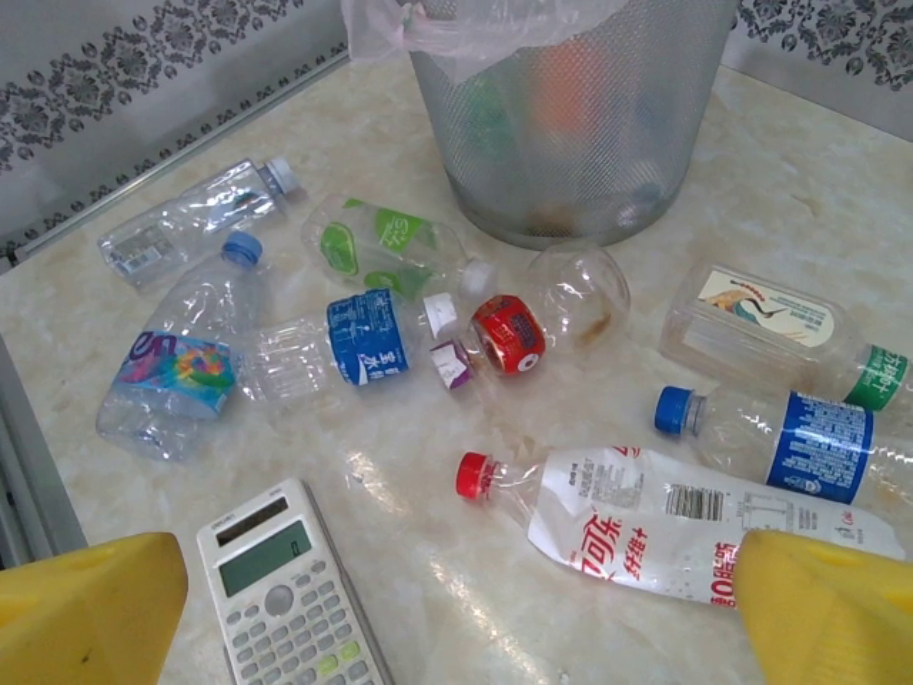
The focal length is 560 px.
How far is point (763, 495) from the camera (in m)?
0.31
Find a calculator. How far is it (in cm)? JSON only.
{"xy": [296, 628], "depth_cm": 33.2}
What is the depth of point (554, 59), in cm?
31.3
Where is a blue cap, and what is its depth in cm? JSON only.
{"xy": [671, 414], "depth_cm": 35.2}
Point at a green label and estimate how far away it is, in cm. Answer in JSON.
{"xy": [882, 374], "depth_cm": 32.4}
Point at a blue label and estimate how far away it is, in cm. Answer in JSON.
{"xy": [825, 438], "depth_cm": 30.1}
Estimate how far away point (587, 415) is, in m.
0.39
